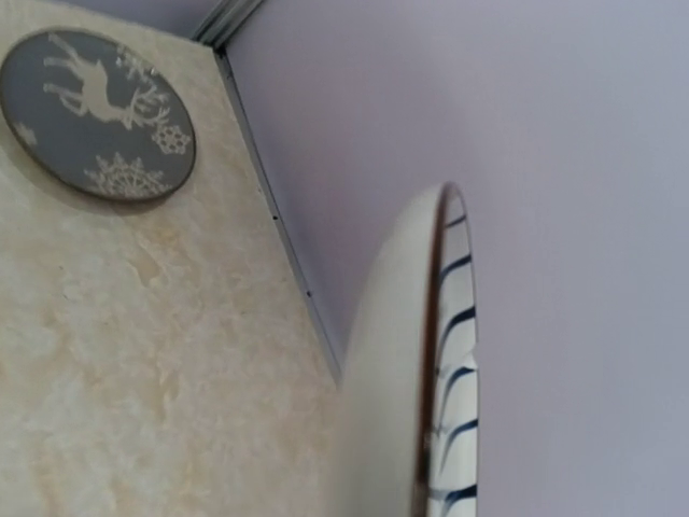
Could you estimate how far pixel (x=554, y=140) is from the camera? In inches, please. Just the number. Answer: 18.7
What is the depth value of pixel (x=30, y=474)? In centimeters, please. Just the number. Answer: 32.9
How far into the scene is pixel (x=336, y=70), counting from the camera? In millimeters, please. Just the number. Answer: 628
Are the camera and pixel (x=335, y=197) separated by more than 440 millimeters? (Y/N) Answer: Y
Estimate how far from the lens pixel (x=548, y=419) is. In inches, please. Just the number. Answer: 19.2
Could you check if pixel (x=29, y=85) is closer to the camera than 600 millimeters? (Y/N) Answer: Y
